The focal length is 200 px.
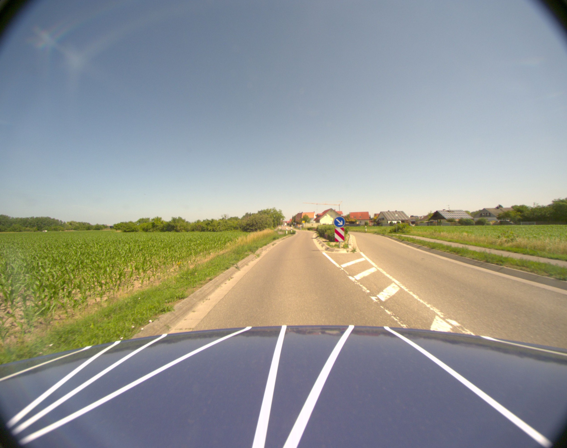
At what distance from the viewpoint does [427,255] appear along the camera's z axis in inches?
388

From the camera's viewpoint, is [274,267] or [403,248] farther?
[403,248]

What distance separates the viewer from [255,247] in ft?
42.3

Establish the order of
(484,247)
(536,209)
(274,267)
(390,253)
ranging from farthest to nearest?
(536,209) > (484,247) > (390,253) > (274,267)

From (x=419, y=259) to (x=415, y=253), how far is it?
5.68ft

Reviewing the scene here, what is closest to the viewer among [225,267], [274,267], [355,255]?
[225,267]

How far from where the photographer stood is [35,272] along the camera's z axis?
7.83 meters

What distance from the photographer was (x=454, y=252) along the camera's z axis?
29.4 ft

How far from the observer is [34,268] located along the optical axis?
8362mm

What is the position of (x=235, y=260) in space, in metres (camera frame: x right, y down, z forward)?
(-2.09, 1.44, 8.37)

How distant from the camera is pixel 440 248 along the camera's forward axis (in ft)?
34.0

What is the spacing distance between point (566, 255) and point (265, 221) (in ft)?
209

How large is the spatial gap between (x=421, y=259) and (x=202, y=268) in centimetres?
942

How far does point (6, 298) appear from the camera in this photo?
16.6 feet

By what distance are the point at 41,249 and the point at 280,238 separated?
22.6 metres

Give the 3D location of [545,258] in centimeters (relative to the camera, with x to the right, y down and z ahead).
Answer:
(1133, 138, 863)

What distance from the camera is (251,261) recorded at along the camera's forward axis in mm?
9282

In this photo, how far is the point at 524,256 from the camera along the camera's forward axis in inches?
372

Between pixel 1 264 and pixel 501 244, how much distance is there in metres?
29.9

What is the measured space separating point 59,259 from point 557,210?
5100 inches

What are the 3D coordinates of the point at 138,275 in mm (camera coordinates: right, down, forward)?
(-6223, 2096, 8462)

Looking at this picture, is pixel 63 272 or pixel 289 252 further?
pixel 289 252

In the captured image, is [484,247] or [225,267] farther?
[484,247]
